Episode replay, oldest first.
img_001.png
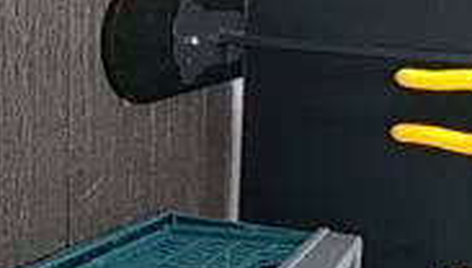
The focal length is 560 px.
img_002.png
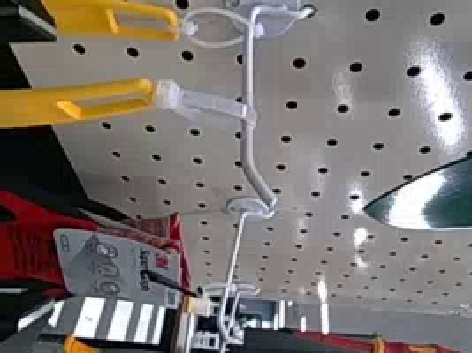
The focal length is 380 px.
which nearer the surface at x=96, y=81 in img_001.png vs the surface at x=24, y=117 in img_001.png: the surface at x=24, y=117 in img_001.png
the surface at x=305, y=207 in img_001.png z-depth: 535 mm
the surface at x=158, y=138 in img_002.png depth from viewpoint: 255 mm
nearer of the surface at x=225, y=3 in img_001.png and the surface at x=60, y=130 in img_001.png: the surface at x=60, y=130 in img_001.png
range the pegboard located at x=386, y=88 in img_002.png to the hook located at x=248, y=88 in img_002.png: 101 mm
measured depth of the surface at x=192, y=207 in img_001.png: 489 mm
